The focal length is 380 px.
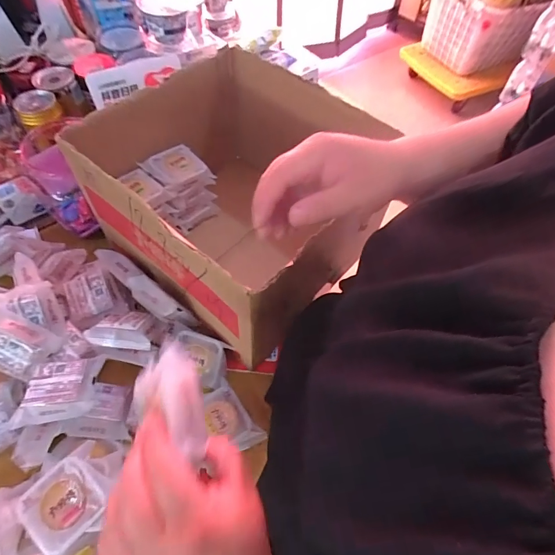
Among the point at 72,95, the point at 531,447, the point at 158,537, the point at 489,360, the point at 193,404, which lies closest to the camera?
the point at 531,447

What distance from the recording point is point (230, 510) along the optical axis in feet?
0.82

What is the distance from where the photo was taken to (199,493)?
244 mm

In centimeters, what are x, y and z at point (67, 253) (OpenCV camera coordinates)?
(-31.5, -3.5, 56.6)

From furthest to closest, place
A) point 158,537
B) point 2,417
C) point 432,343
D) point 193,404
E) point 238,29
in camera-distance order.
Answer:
point 238,29 > point 2,417 > point 193,404 > point 158,537 > point 432,343

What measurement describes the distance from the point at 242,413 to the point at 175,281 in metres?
0.19

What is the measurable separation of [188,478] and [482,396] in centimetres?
18.7

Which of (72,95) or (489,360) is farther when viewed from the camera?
(72,95)

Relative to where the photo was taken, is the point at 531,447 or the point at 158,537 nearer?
the point at 531,447

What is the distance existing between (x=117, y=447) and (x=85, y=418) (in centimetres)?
5.3

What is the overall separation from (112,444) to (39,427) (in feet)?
0.27

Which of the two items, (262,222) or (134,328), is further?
(134,328)

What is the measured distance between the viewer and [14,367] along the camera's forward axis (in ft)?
1.46

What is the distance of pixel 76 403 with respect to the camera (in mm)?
421

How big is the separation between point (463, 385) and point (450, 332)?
0.03 metres

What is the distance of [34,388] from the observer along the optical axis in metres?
0.42

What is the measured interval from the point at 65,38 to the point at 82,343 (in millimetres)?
558

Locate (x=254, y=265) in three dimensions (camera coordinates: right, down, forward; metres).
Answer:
(-0.039, -0.020, 0.649)

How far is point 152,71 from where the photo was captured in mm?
613

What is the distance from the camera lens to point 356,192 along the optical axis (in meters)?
0.29

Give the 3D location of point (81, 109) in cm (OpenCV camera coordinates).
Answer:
(-34.1, -29.3, 65.6)

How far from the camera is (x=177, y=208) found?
59.5cm

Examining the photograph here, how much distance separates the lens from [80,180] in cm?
49.6
